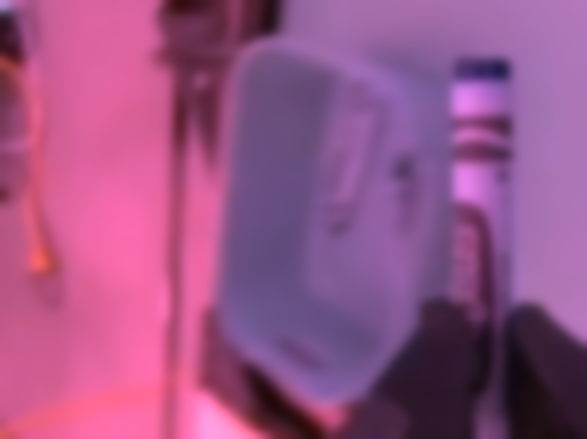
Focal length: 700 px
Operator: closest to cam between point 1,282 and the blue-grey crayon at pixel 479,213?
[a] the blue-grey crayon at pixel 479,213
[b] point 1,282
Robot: [a] the blue-grey crayon at pixel 479,213
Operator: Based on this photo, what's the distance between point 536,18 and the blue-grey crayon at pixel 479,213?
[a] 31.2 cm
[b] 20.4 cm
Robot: [b] 20.4 cm
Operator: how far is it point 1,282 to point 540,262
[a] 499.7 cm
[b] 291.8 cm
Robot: [b] 291.8 cm
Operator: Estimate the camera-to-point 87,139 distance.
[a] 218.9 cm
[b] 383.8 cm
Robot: [a] 218.9 cm
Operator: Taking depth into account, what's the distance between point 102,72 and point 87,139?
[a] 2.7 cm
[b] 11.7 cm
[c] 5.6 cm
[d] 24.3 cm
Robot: [d] 24.3 cm
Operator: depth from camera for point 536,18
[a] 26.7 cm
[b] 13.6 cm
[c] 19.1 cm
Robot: [a] 26.7 cm
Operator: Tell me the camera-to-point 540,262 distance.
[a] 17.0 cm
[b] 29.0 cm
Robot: [b] 29.0 cm
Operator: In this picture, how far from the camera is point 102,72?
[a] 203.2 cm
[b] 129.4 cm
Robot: [a] 203.2 cm
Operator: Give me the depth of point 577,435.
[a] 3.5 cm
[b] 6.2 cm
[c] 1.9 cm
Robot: [b] 6.2 cm
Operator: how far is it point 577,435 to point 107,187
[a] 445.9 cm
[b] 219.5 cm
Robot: [b] 219.5 cm
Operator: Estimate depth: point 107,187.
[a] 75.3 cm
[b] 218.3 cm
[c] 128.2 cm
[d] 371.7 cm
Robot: [b] 218.3 cm
